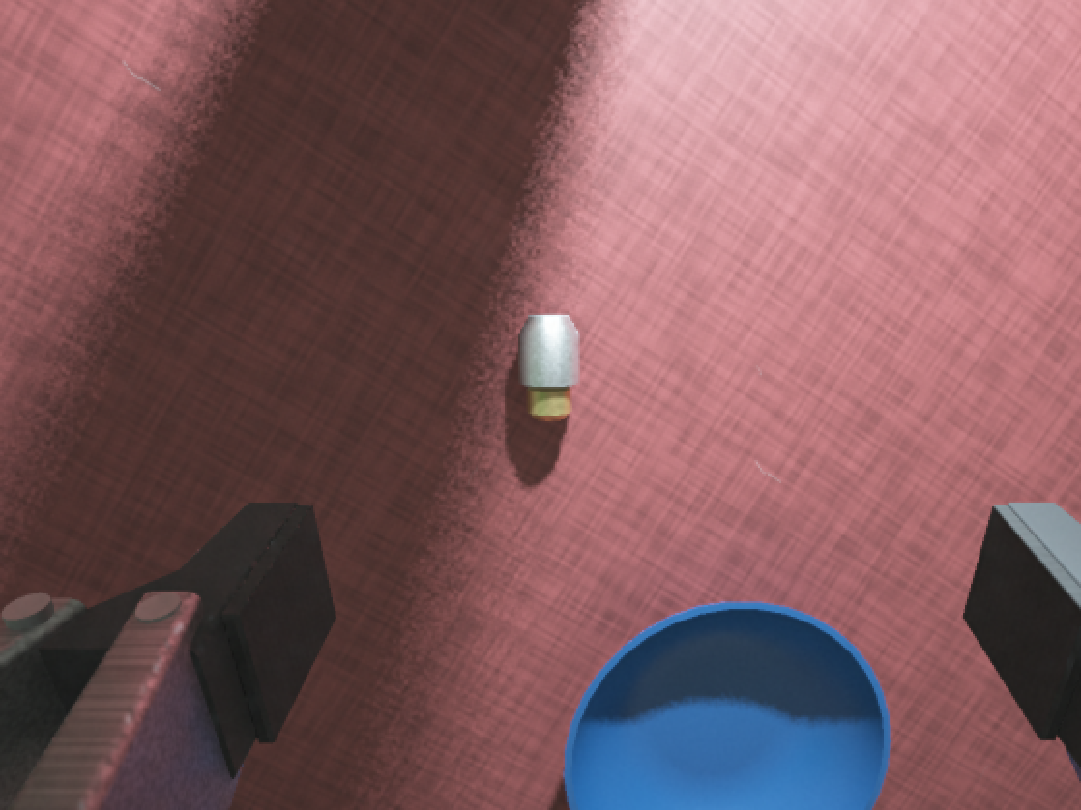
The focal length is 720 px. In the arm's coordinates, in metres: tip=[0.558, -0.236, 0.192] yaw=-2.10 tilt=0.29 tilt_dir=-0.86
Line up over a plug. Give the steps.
Plug: at (548, 364)
Spot straight below the gripper: (584, 389)
Gap right in the picture ≈ -0.015 m
Gap up in the picture ≈ 0.013 m
Picture right, in the arm's axes = (cos(yaw), sin(yaw)) = (cos(-2.10), sin(-2.10)) = (-0.505, -0.863)
Picture up, in the arm's axes = (-sin(yaw), cos(yaw)) = (0.863, -0.505)
Move = gap right * picture right + gap up * picture up = -0.015 * (-0.505, -0.863) + 0.013 * (0.863, -0.505) = (0.019, 0.006) m
Goal = tip + move = (0.558, -0.236) + (0.019, 0.006) = (0.577, -0.230) m
Length of the move = sqrt(0.019^2 + 0.006^2) = 0.01992 m
Lined up before the move (within 0.02 m)? 0.01992 < 0.02, so yes
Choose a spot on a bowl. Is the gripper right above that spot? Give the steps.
Bowl: at (730, 733)
Spot straight below the gripper: (584, 389)
Gap right in the picture ≈ 0.063 m
Gap up in the picture ≈ -0.155 m
Picture right, in the arm's axes = (cos(yaw), sin(yaw)) = (cos(-2.10), sin(-2.10)) = (-0.505, -0.863)
Picture up, in the arm's axes = (-sin(yaw), cos(yaw)) = (0.863, -0.505)
Move = gap right * picture right + gap up * picture up = 0.063 * (-0.505, -0.863) + (-0.155) * (0.863, -0.505) = (-0.166, 0.024) m
Goal = tip + move = (0.558, -0.236) + (-0.166, 0.024) = (0.392, -0.212) m
Length of the move = sqrt((-0.166)^2 + 0.024^2) = 0.168 m
Lined up (within 0.02 m)? 0.168 >= 0.02, so no
